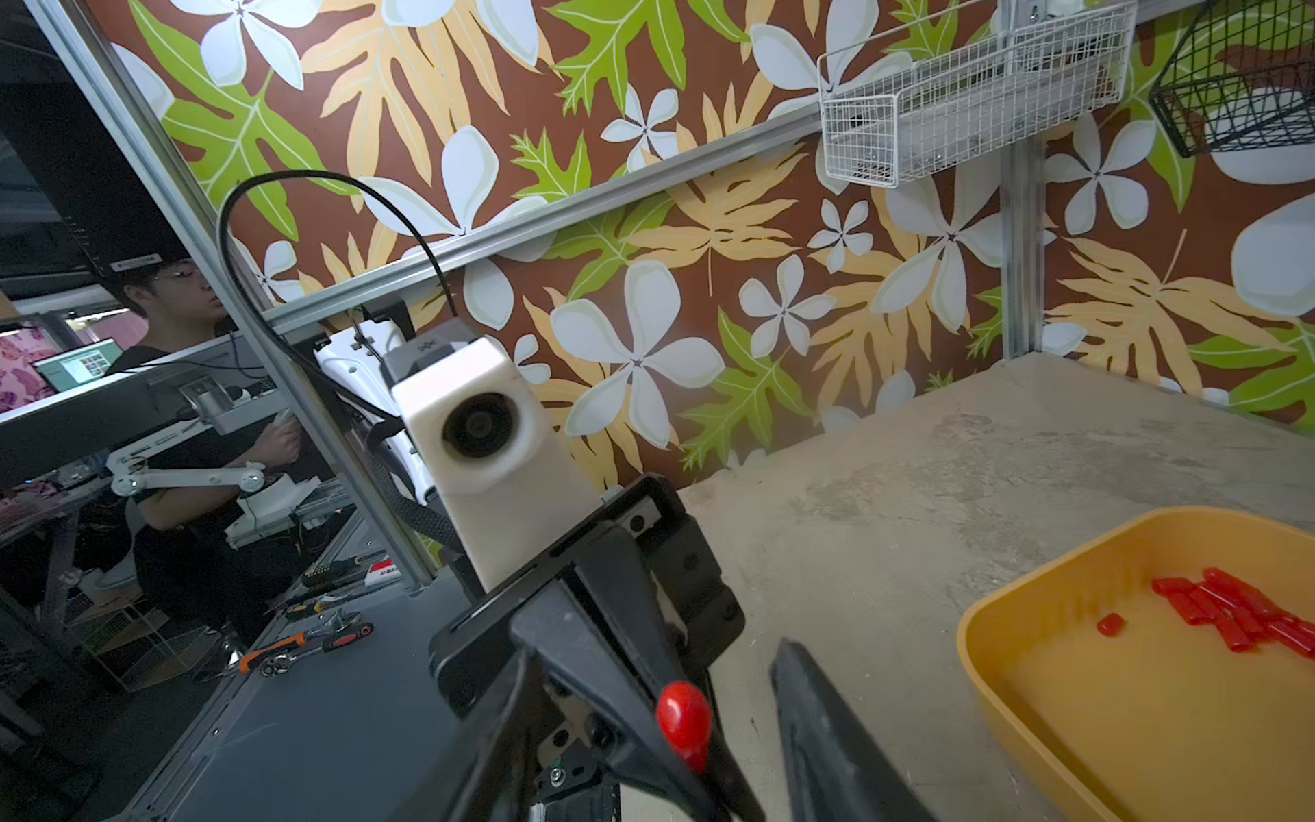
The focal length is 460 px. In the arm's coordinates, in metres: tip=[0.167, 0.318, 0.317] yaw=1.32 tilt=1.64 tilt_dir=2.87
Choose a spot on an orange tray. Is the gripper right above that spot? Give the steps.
Orange tray: at (1153, 726)
Spot straight below the gripper: (667, 696)
Error right in the image ~ 0.246 m
Error up in the image ~ 0.138 m, after correcting for the viewing angle (in raw pixels, the point is below the landing spot)
Image right, in the arm's axes = (cos(yaw), sin(yaw)) = (cos(1.32), sin(1.32)) = (0.248, 0.969)
Image up, in the arm's axes = (-sin(yaw), cos(yaw)) = (-0.969, 0.248)
Move = error right * image right + error up * image up = 0.246 * (0.248, 0.969) + 0.138 * (-0.969, 0.248) = (-0.073, 0.273) m
Target = tip + move = (0.167, 0.318) + (-0.073, 0.273) = (0.094, 0.591) m
Distance to move = sqrt((-0.073)**2 + 0.273**2) = 0.283 m
Lined up (within 0.02 m)? 0.283 >= 0.02, so no
